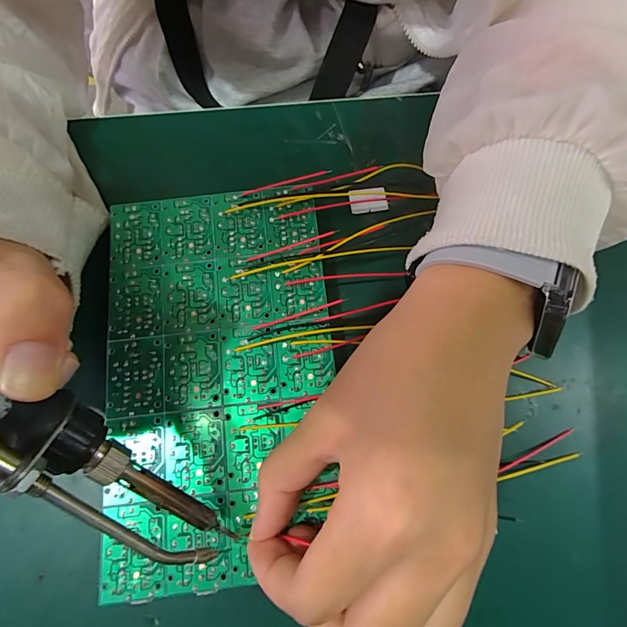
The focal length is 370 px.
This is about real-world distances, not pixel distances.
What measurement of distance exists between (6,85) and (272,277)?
0.16m

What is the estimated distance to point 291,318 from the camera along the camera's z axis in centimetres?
17.2

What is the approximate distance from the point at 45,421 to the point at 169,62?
0.932 feet

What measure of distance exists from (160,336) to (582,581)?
0.715 ft

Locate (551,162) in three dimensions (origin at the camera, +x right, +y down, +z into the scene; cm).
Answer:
(9.1, -5.8, 14.0)

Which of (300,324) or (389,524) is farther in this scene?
(300,324)

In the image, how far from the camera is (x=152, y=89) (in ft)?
0.98

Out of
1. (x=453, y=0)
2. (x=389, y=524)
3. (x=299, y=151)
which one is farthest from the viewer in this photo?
(x=453, y=0)

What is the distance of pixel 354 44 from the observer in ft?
0.82

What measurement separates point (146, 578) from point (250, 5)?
333mm

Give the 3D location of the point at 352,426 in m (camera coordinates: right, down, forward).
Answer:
(0.012, 0.035, 0.115)

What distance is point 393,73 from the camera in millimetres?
290

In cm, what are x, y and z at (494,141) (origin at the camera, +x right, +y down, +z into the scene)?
(7.4, -7.0, 15.0)

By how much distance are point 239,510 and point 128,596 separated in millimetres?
52

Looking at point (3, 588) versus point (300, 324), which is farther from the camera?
point (3, 588)

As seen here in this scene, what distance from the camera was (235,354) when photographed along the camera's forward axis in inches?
6.63

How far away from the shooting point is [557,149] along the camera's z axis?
5.53 inches

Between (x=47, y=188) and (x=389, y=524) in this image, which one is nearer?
(x=389, y=524)

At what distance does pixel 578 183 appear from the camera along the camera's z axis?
0.460 ft

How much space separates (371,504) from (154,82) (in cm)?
33.3

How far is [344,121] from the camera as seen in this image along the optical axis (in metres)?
0.21

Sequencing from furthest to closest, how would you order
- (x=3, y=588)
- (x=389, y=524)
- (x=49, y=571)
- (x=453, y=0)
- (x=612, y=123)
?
1. (x=49, y=571)
2. (x=3, y=588)
3. (x=453, y=0)
4. (x=612, y=123)
5. (x=389, y=524)

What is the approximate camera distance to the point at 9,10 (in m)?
0.20
